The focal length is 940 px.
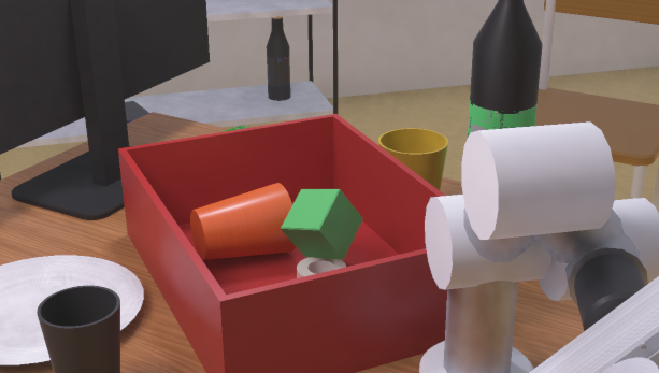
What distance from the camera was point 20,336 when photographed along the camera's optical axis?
1009 millimetres

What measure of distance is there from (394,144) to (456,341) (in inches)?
17.25

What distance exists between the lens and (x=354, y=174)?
4.113 ft

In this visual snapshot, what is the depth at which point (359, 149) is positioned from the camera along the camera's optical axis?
1.22m

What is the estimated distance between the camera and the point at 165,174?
1212mm

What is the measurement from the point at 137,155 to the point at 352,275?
1.335 feet

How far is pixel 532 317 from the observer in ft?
3.41

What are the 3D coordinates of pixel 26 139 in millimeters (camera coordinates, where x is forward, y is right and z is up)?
(1228, -392, 61)

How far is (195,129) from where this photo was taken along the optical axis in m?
1.57

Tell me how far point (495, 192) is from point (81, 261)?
625mm

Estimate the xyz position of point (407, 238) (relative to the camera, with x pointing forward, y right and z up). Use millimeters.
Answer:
(1139, 95, -63)

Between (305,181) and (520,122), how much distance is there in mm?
306

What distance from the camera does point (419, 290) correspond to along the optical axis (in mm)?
945

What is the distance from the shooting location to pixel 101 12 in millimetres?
1265

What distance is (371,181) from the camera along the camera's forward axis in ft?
3.96

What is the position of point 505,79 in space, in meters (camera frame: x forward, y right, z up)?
(1.178, 0.222, 0.135)

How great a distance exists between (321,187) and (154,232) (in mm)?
317
